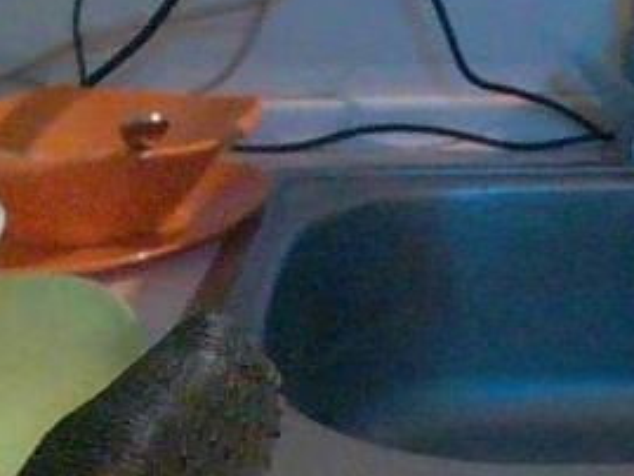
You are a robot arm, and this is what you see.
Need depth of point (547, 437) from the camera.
About 23.1 inches.
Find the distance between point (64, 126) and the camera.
That's 22.9 inches.
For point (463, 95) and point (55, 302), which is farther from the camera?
Point (463, 95).
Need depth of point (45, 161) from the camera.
17.4 inches, roughly.
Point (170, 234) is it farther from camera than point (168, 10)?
no
